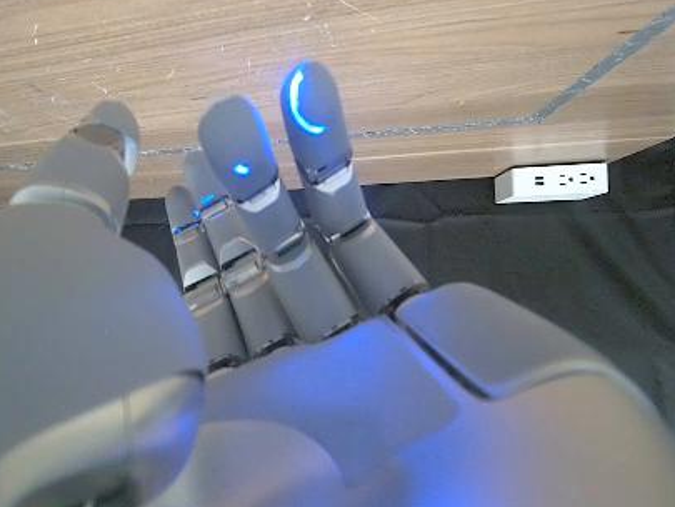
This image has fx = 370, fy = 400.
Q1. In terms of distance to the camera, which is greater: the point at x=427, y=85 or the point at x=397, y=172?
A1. the point at x=397, y=172

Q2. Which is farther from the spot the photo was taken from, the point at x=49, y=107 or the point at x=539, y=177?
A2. the point at x=539, y=177

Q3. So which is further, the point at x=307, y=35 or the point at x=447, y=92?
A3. the point at x=447, y=92

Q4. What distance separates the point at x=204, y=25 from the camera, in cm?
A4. around 24cm

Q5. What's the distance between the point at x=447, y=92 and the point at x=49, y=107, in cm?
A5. around 39cm

